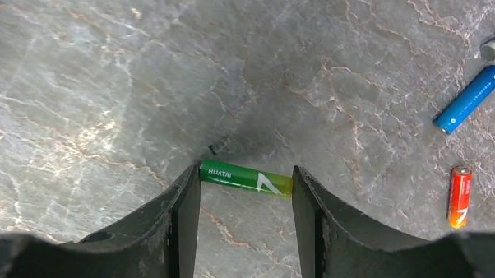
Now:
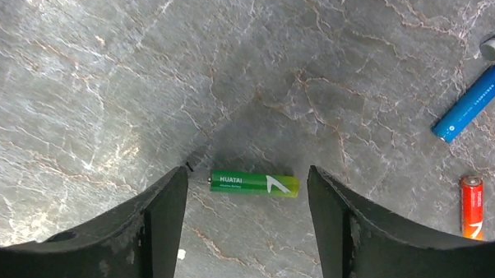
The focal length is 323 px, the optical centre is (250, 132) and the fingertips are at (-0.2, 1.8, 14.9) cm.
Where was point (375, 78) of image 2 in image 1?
[391, 70]
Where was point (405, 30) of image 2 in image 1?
[421, 26]
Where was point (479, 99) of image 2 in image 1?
[478, 95]
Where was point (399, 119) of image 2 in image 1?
[407, 111]
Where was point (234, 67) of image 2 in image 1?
[266, 51]
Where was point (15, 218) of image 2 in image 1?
[21, 201]
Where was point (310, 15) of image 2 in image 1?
[341, 5]
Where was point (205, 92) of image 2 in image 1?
[236, 74]
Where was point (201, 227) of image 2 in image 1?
[217, 212]
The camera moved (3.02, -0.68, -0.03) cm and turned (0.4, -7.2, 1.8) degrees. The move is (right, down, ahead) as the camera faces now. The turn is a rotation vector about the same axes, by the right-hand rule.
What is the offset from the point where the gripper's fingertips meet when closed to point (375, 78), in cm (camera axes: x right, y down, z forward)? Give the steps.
Same point in image 1: (391, 70)
Lens distortion: small
With the camera's turn undone = (391, 70) rotated by (-0.4, 7.2, -1.8) degrees = (440, 63)
Disparity in x = 440 − 375 = 65 px
Pixels from centre = 440 − 250 = 190 px
Depth = (focal length × move right − pixels from centre × move ahead) / disparity = (323 × 3.02 − 190 × (-0.03)) / 65 = (975.46 − (-5.7)) / 65 = 981.16 / 65 = 15.1 cm
Right of the camera = (x − centre x) × depth / focal length = (375 − 250) × 15.1 / 323 = 5.8 cm
Down from the camera = (y − centre y) × depth / focal length = (78 − 132) × 15.1 / 323 = -2.5 cm
Offset = (right, down, depth) − fingertips = (5.8, -2.5, 15.1) − (-0.2, 1.8, 14.9) = (6.0, -4.3, 0.2) cm
Between the fingers? no
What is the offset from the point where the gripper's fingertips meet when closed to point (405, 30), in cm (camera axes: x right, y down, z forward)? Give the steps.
Same point in image 1: (421, 26)
Lens distortion: small
With the camera's turn undone = (421, 26) rotated by (-0.4, 7.2, -1.8) degrees = (473, 14)
Disparity in x = 473 − 405 = 68 px
Pixels from centre = 473 − 250 = 223 px
Depth = (focal length × move right − pixels from centre × move ahead) / disparity = (323 × 3.02 − 223 × (-0.03)) / 68 = (975.46 − (-6.69)) / 68 = 982.15 / 68 = 14.4 cm
Right of the camera = (x − centre x) × depth / focal length = (405 − 250) × 14.4 / 323 = 6.9 cm
Down from the camera = (y − centre y) × depth / focal length = (30 − 132) × 14.4 / 323 = -4.5 cm
Offset = (right, down, depth) − fingertips = (6.9, -4.5, 14.4) − (-0.2, 1.8, 14.9) = (7.1, -6.3, -0.5) cm
Between the fingers? no
